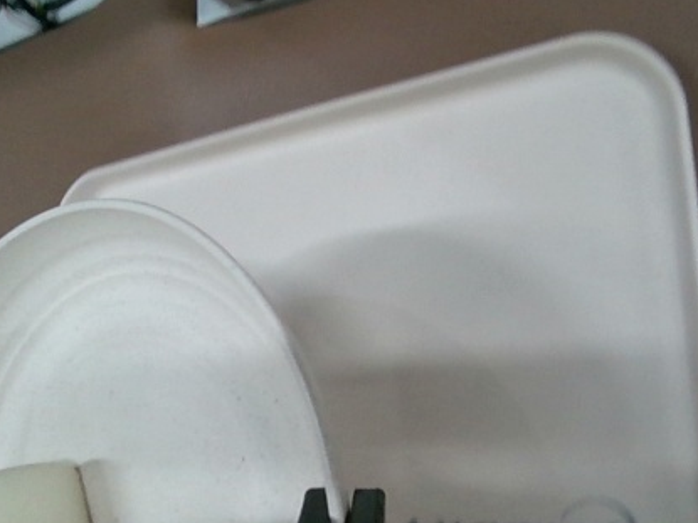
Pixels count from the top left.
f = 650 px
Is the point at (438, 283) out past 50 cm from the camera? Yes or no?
No
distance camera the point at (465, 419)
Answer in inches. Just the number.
9.1
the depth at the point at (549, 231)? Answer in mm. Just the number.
226
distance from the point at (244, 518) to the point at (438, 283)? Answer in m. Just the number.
0.108
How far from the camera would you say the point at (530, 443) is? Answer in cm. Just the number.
21.9
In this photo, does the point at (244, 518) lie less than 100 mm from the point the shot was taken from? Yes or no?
No
